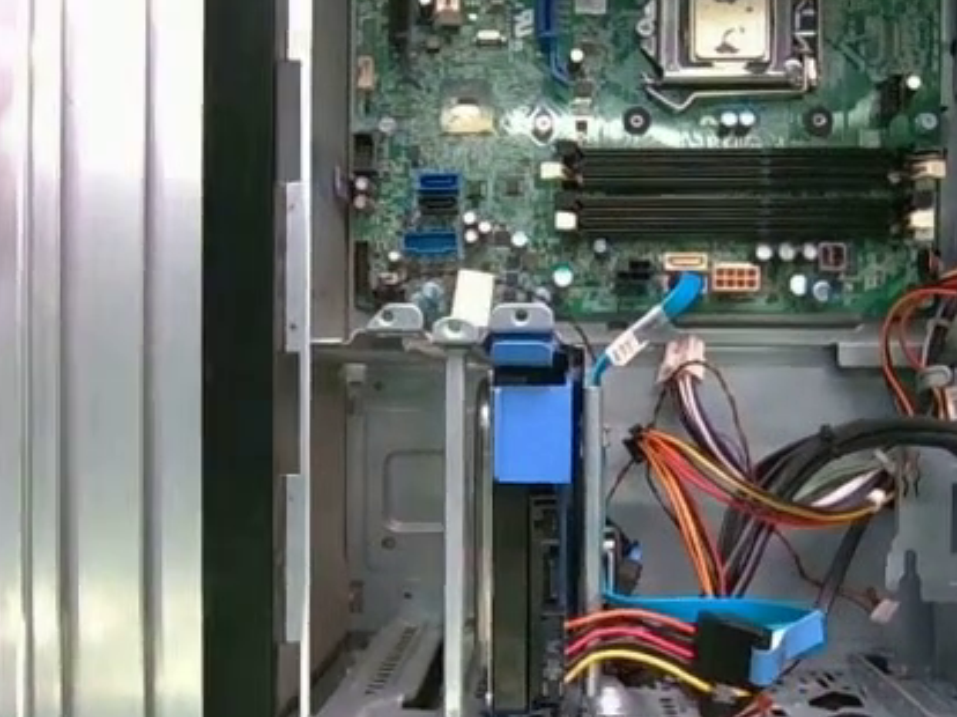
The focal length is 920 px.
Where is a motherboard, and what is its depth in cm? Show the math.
Position in the image: (646, 65)
Edges: (354, 82), (939, 82)
Span in the image = 939 - 354 = 585 px
Real span ≈ 24.6 cm
Distance = focal length × real span / span in the image = 920 × 24.6 / 585 = 38.7 cm
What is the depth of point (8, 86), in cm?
42.1
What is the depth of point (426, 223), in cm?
39.2
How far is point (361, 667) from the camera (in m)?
0.329
